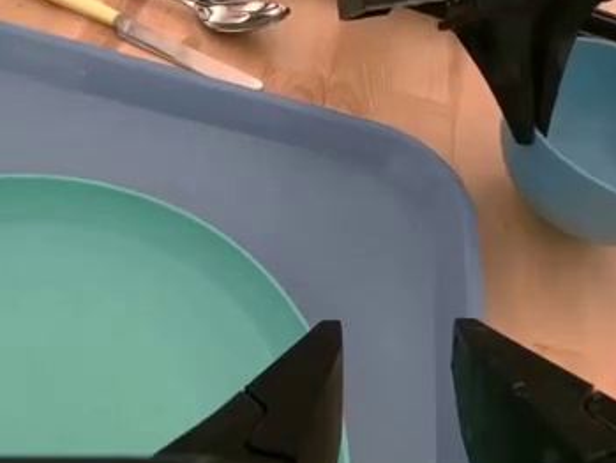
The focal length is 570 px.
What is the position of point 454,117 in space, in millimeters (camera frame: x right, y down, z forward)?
(110, -85, 419)

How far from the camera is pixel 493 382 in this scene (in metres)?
0.080

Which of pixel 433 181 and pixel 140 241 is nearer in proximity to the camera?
pixel 140 241

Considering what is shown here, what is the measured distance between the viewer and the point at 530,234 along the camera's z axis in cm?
36.3

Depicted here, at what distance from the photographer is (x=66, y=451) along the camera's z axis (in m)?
0.223

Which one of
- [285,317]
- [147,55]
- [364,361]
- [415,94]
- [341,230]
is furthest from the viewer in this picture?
[415,94]

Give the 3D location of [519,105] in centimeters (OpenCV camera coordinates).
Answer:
(11.2, -6.6, 29.3)

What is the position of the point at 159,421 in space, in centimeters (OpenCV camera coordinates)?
(-6.1, 7.9, 23.7)

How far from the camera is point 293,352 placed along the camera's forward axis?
88 millimetres

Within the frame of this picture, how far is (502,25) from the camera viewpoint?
27.3 centimetres

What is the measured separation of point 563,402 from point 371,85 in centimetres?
37.3

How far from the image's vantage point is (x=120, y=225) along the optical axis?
0.901ft

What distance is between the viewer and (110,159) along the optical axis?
322 mm

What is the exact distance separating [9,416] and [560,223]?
0.287 metres

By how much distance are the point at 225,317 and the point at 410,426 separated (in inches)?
4.00

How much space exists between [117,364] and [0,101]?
178 millimetres

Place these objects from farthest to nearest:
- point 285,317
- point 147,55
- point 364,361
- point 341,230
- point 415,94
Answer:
point 415,94 > point 147,55 > point 341,230 > point 364,361 > point 285,317

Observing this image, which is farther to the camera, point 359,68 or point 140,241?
point 359,68

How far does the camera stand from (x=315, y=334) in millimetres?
95

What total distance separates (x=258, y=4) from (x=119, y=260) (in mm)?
236

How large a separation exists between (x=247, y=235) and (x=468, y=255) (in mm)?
122

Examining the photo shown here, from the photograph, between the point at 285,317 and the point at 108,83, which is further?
the point at 108,83

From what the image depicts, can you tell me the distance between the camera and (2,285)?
260mm
